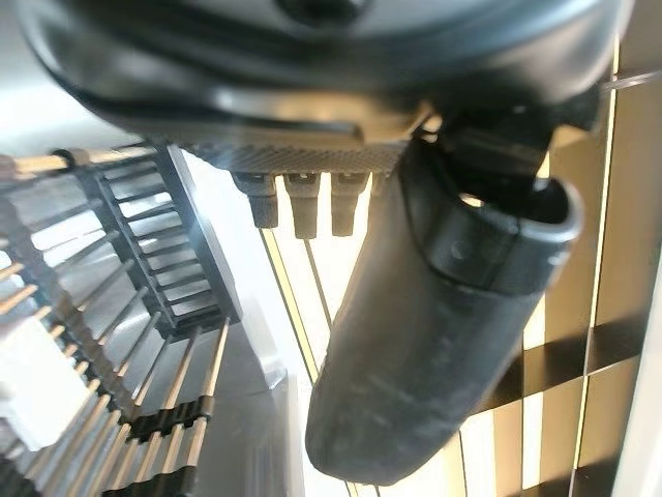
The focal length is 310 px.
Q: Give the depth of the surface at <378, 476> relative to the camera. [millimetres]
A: 76 millimetres
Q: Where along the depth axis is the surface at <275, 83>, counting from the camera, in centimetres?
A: 4.6 centimetres
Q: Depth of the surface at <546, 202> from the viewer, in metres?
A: 0.056 metres
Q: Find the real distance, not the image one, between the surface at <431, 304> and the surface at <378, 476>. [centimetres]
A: 5.1 centimetres
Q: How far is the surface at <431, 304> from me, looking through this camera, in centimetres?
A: 5.3 centimetres
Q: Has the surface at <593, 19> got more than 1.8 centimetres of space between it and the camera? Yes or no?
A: yes
